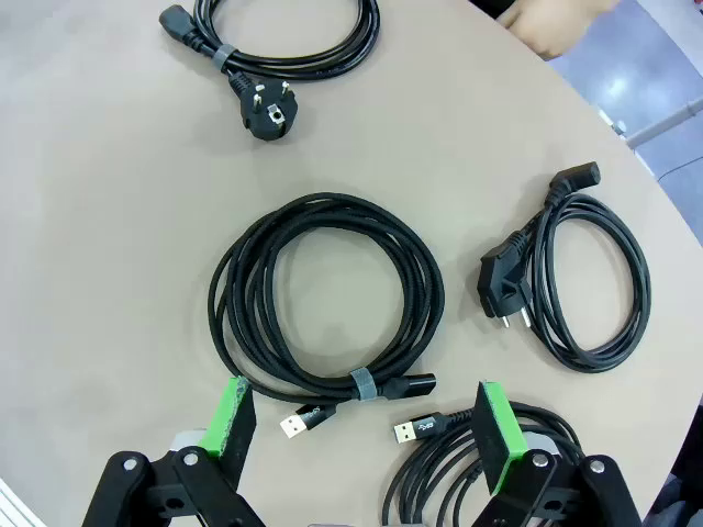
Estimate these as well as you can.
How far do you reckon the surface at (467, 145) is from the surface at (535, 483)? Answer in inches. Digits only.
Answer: 10
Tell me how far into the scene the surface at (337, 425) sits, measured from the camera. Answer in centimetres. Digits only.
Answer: 25
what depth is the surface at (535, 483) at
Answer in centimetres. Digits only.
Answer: 8
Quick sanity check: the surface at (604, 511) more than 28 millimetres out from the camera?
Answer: Yes
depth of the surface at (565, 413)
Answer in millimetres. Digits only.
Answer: 274
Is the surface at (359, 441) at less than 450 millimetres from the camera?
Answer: Yes
